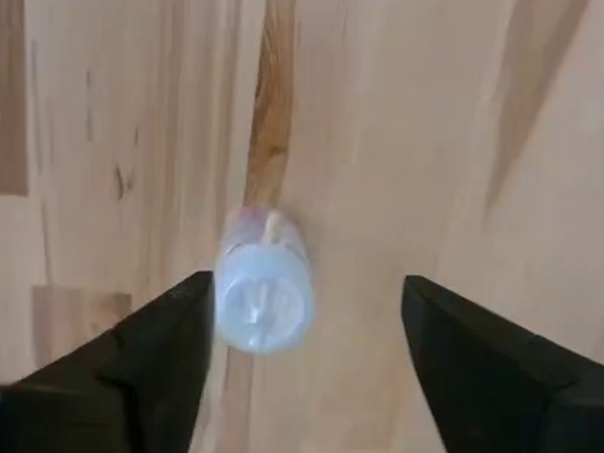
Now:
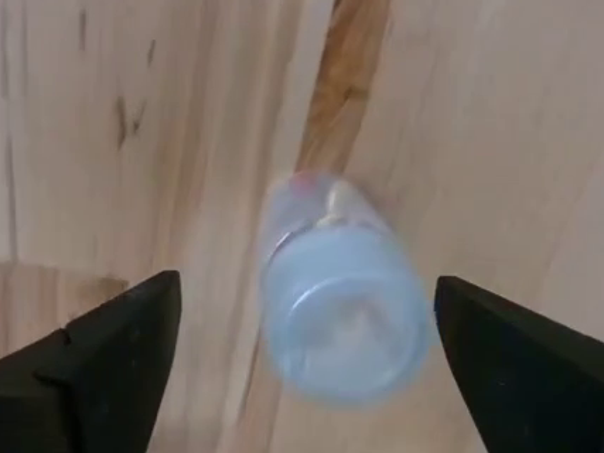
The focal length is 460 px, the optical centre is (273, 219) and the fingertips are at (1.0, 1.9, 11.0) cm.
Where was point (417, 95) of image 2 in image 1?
[321, 148]
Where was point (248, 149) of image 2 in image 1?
[208, 194]
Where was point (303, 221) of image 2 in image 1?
[247, 236]
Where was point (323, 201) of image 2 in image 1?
[262, 228]
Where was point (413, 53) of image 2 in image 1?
[314, 121]
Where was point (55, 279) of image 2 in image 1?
[80, 297]
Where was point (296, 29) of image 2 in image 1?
[231, 113]
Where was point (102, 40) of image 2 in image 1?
[103, 131]
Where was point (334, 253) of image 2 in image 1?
[262, 258]
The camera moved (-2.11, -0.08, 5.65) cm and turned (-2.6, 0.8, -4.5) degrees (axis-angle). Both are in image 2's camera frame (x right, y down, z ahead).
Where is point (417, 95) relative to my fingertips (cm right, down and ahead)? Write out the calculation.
In image 1: (321, 148)
Lens distortion: small
Without the rotation = (321, 148) rotated by (2.6, -0.8, 4.5) degrees = (321, 130)
Parallax in x = 321 - 417 = -96 px
Pixels from centre = 321 - 273 = 48 px
Depth = (focal length × move right - pixels from centre × move ahead) / parallax = (460 × (-2.11) - 48 × 5.65) / (-96) = (-970.6 - 271.2) / (-96) = -1241.8 / (-96) = 12.9 cm
Right of the camera = (x - centre x) × depth / focal length = (417 - 273) × 12.9 / 460 = 4.0 cm
Down from the camera = (y - centre y) × depth / focal length = (95 - 219) × 12.9 / 460 = -3.5 cm
Offset = (right, down, depth) - fingertips = (4.0, -3.5, 12.9) - (1.0, 1.9, 11.0) = (3.0, -5.4, 1.9) cm
Between the fingers? no
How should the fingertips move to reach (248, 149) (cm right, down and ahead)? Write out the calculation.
In image 1: (208, 194)
Lens distortion: small
Without the rotation = (208, 194) rotated by (2.6, -0.8, 4.5) degrees = (204, 168)
Parallax in x = 204 - 248 = -44 px
Pixels from centre = 204 - 273 = -69 px
Depth = (focal length × move right - pixels from centre × move ahead) / parallax = (460 × (-2.11) - (-69) × 5.65) / (-44) = (-970.6 - (-389.85)) / (-44) = -580.75 / (-44) = 13.2 cm
Right of the camera = (x - centre x) × depth / focal length = (248 - 273) × 13.2 / 460 = -0.7 cm
Down from the camera = (y - centre y) × depth / focal length = (149 - 219) × 13.2 / 460 = -2.0 cm
Offset = (right, down, depth) - fingertips = (-0.7, -2.0, 13.2) - (1.0, 1.9, 11.0) = (-1.7, -3.9, 2.2) cm
Between the fingers? no
